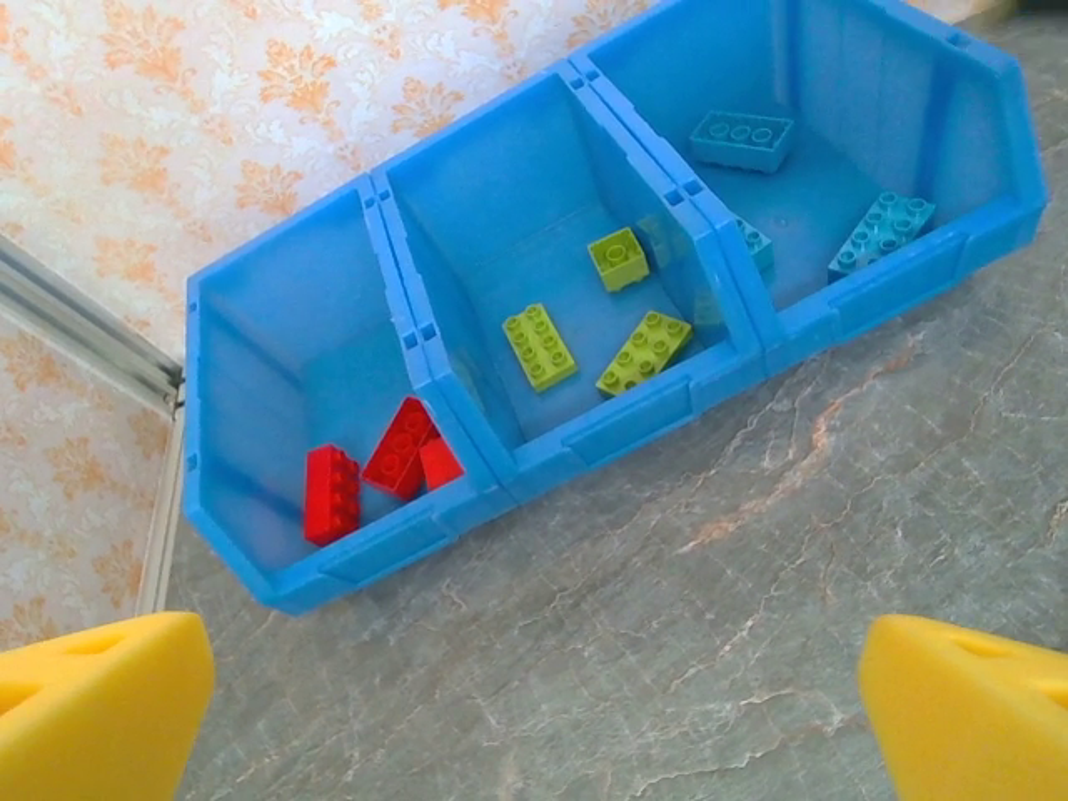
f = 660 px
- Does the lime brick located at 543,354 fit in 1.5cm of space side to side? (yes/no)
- No
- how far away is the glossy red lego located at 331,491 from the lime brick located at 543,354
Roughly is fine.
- The distance is about 16cm.
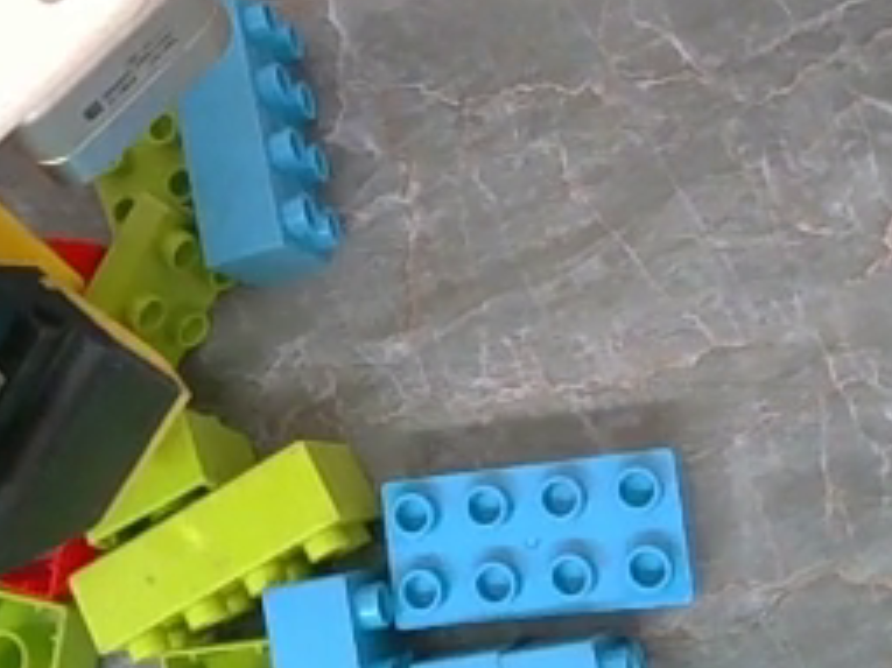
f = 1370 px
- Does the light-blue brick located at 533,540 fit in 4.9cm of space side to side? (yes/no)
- Yes
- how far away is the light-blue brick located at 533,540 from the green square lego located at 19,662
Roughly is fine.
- The distance is about 13cm.
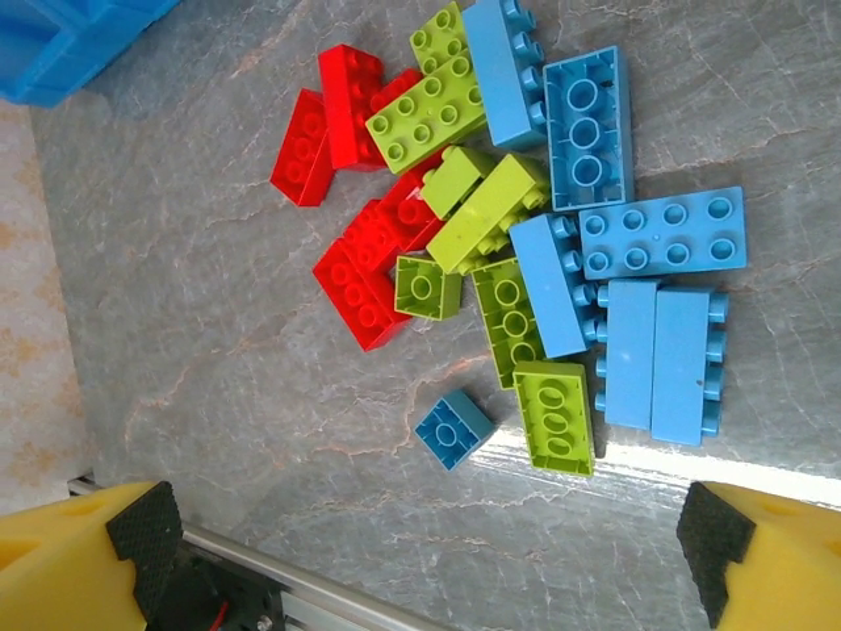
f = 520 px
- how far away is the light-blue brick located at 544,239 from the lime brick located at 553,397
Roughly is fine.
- The distance is about 8cm.
